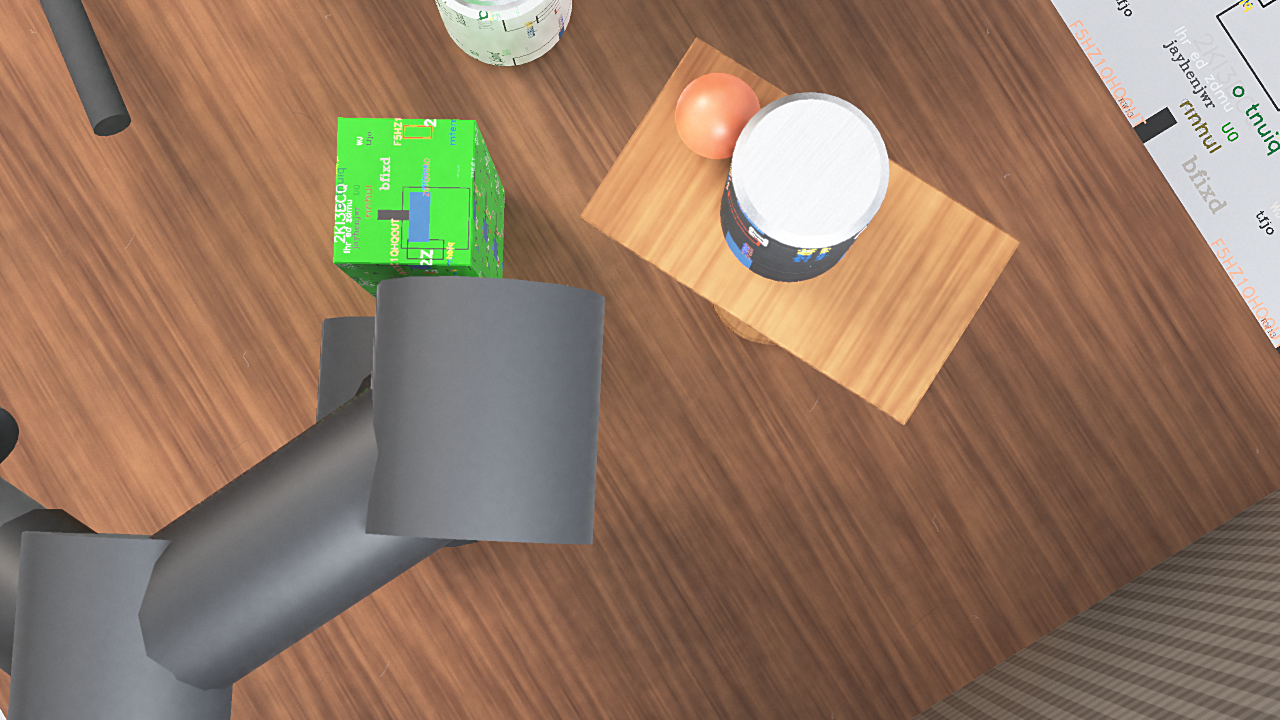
Between the box at x=416, y=201 and the point at x=113, y=87, the one closer to the camera is the box at x=416, y=201.
The z-distance from the camera to the ball at x=715, y=114 is 86.1 centimeters.
The camera's distance to the can at x=802, y=186 comes out to 77.5 centimeters.
The nearer to the camera, of the point at x=613, y=43 and the point at x=465, y=223, is the point at x=465, y=223.
Between the point at x=918, y=382 and the point at x=419, y=293, the one more in the foreground is the point at x=419, y=293.
